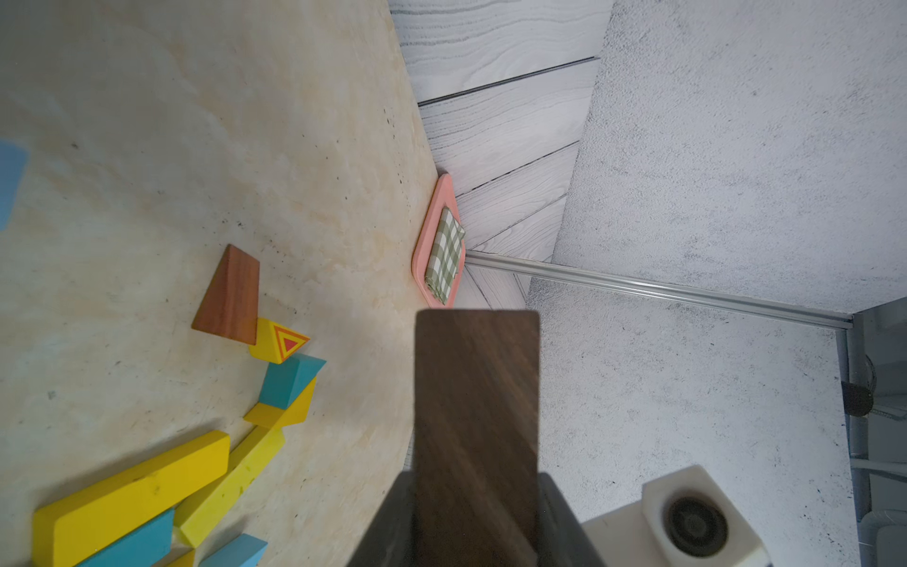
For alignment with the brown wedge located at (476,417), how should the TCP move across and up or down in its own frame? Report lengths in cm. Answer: 0.3 centimeters right / 2.7 centimeters up
